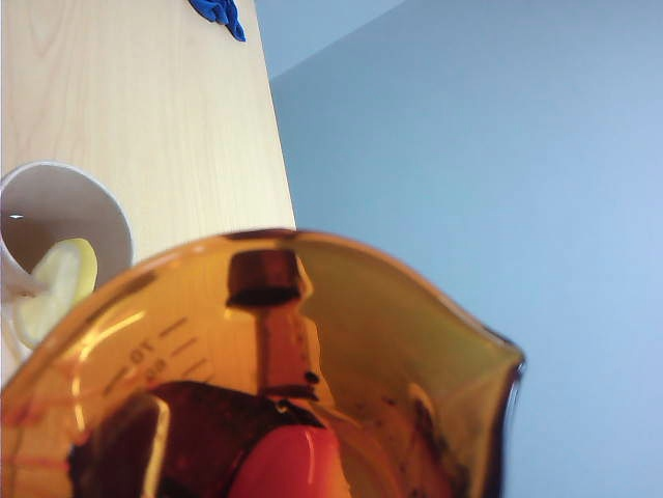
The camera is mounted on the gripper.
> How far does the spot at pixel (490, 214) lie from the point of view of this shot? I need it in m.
That's 1.63m.
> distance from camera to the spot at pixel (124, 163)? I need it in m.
Somewhere near 0.43m.
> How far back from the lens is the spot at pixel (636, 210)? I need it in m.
I'd say 1.41m.
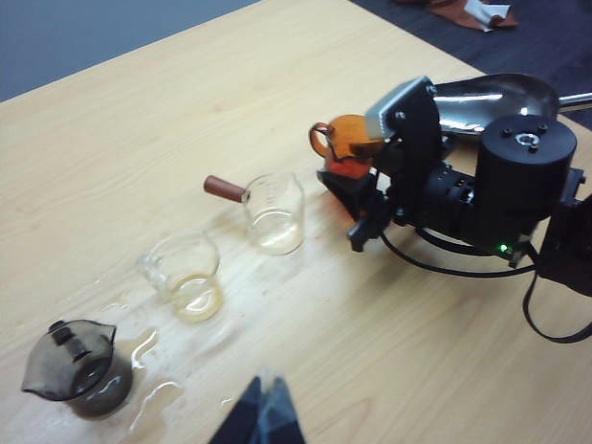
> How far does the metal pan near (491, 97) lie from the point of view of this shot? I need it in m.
That's 0.55m.
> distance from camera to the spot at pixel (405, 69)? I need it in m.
Somewhere near 0.65m.
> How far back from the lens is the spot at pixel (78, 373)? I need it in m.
I'd say 0.36m.
